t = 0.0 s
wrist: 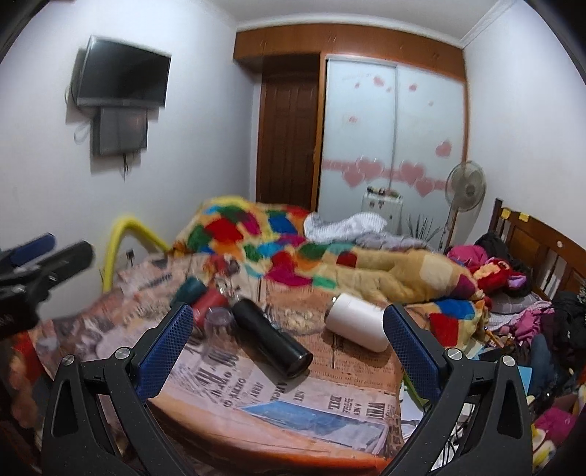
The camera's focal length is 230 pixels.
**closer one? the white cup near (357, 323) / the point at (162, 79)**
The white cup near (357, 323)

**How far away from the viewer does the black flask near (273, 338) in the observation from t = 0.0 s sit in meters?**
About 0.36 metres

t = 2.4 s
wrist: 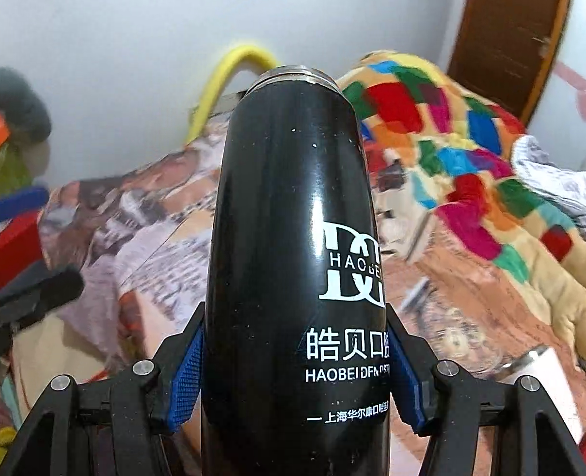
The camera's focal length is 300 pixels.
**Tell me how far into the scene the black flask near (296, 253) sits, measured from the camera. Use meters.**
About 0.09 metres

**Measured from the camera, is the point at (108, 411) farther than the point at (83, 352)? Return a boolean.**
False

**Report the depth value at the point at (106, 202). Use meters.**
About 0.51 metres

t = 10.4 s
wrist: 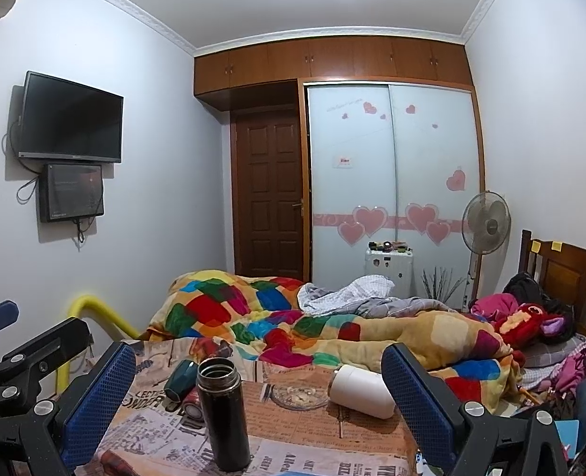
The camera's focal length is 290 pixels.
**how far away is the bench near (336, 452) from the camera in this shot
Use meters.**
About 0.40 metres

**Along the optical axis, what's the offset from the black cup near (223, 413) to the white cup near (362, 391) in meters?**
About 0.15 metres

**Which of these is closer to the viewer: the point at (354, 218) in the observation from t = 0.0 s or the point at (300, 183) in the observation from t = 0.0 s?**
The point at (354, 218) in the observation from t = 0.0 s

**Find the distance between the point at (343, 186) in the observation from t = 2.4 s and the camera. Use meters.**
About 0.11 metres

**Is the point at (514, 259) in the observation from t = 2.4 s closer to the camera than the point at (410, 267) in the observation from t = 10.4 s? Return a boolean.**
True

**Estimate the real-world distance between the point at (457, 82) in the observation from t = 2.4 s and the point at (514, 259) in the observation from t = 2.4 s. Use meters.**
About 2.47 metres

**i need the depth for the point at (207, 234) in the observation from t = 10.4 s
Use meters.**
About 2.80 metres

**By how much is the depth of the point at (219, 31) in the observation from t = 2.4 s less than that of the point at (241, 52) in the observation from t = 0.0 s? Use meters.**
0.82 metres

